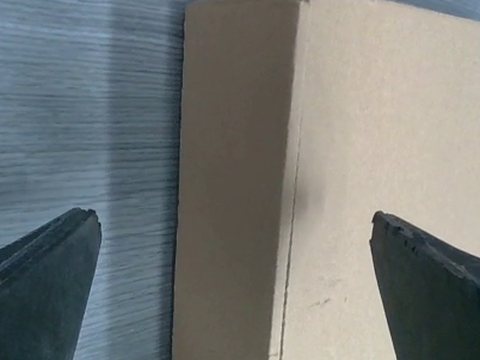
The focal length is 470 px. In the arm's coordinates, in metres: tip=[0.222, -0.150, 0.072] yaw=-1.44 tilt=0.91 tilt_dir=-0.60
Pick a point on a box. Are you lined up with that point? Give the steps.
Box: pixel (337, 105)
Going straight down, the gripper lands at: (140, 179)
Error right in the image ≈ 0.044 m
Error up in the image ≈ 0.033 m
Image right, in the arm's axes = (cos(yaw), sin(yaw)) = (cos(-1.44), sin(-1.44)) = (0.130, -0.991)
Image up, in the arm's axes = (-sin(yaw), cos(yaw)) = (0.991, 0.130)
Move = error right * image right + error up * image up = 0.044 * (0.130, -0.991) + 0.033 * (0.991, 0.130) = (0.038, -0.039) m
New position = tip + move = (0.222, -0.150) + (0.038, -0.039) = (0.260, -0.189) m
Length of the move = sqrt(0.038^2 + (-0.039)^2) = 0.054 m
Lined up (within 0.02 m)? 0.054 >= 0.02, so no
